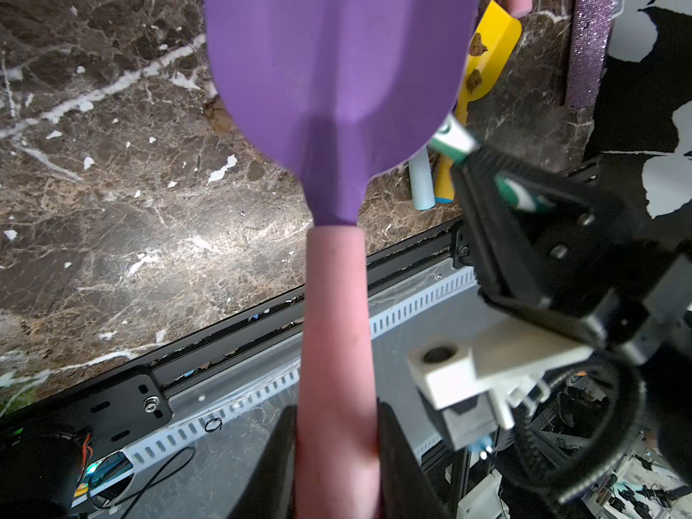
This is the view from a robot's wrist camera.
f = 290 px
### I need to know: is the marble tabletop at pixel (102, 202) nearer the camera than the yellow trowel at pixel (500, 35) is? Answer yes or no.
yes

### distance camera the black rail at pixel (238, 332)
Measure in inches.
Estimated at 12.3 inches.

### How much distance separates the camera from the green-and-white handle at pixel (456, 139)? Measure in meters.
0.151 meters from the camera.

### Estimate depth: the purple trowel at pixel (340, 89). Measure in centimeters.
About 9.1 centimeters.

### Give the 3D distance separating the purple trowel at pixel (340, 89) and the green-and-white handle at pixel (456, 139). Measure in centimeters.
Best guess: 8.4 centimeters.

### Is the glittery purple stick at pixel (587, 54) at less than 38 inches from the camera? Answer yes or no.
yes

